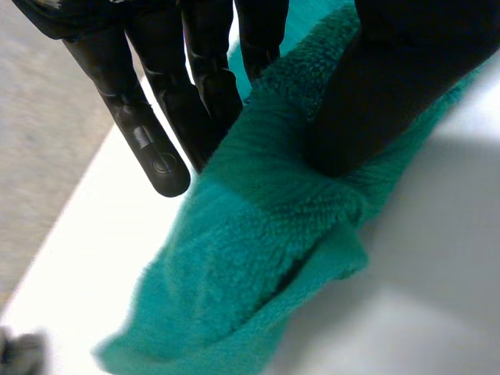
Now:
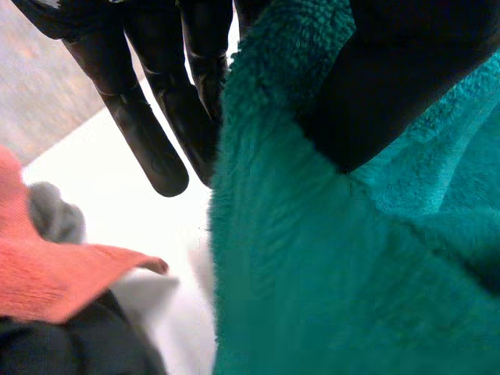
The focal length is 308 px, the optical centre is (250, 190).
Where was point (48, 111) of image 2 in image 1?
[12, 227]
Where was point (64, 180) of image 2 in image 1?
[37, 299]
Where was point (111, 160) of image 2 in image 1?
[70, 263]
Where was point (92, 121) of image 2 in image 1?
[60, 219]
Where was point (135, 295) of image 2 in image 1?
out of view
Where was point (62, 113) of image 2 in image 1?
[27, 224]
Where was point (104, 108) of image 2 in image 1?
[68, 201]
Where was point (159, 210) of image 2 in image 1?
[106, 323]
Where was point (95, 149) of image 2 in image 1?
[60, 253]
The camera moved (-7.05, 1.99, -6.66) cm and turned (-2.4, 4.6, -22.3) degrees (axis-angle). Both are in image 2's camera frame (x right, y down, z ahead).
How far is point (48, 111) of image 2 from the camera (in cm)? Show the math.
In image 1: (12, 227)
Lens distortion: small
Without the rotation = (12, 227) rotated by (2.4, -4.6, 22.3) degrees = (-24, 112)
Shift in x = -24 - 48 = -72 px
Pixels from centre = -24 - 250 = -274 px
Depth = (focal length · move right - pixels from centre · move ahead) / shift = (308 · (-7.05) - (-274) · (-6.66)) / (-72) = (-2171.4 - 1824.84) / (-72) = -3996.24 / (-72) = 55.5 cm
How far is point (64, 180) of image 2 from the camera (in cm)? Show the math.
In image 1: (37, 299)
Lens distortion: small
Without the rotation = (37, 299) rotated by (2.4, -4.6, 22.3) degrees = (-24, 193)
Shift in x = -24 - 64 = -88 px
Pixels from centre = -24 - 250 = -274 px
Depth = (focal length · move right - pixels from centre · move ahead) / shift = (308 · (-7.05) - (-274) · (-6.66)) / (-88) = (-2171.4 - 1824.84) / (-88) = -3996.24 / (-88) = 45.4 cm
